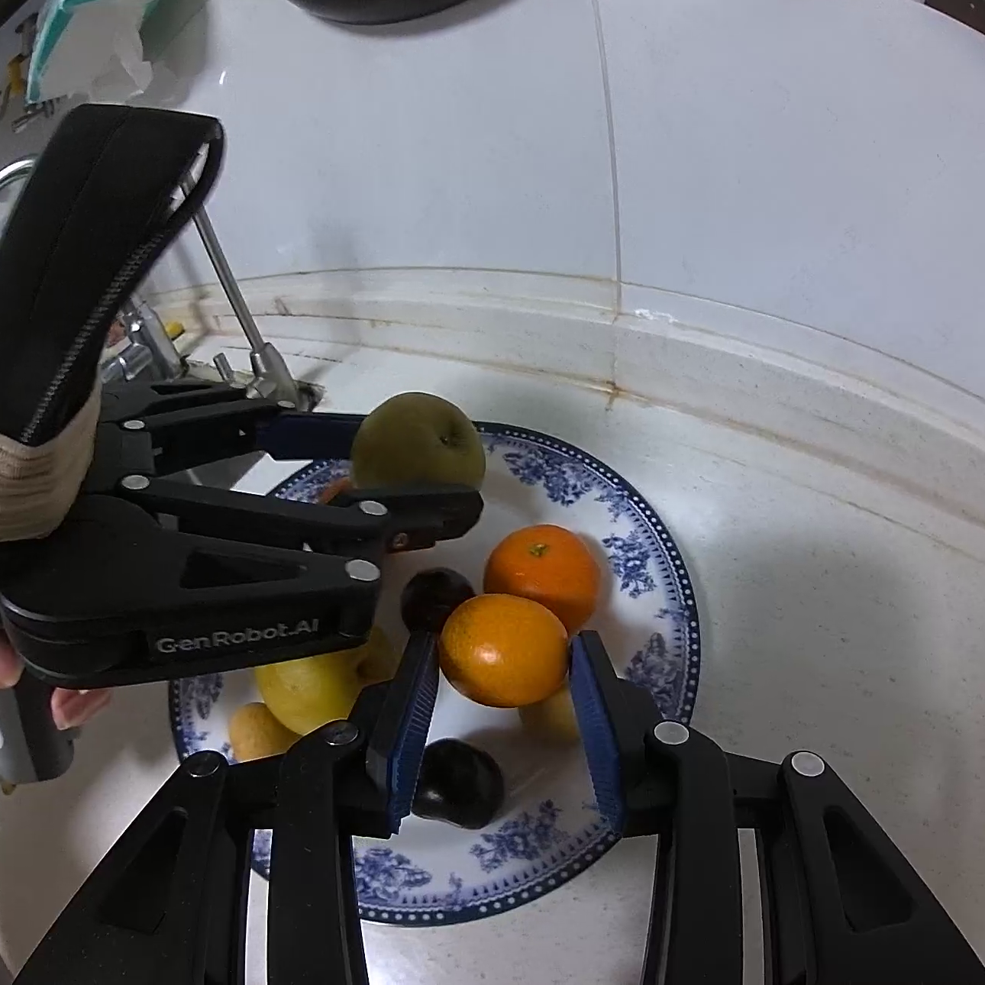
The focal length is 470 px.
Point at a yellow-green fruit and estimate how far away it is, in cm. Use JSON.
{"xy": [418, 438], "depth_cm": 15.0}
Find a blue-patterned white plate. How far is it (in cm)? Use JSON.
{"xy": [439, 873], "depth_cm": 11.2}
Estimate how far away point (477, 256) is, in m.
0.253
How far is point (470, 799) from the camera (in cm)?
11.9
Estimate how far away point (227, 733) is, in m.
0.150
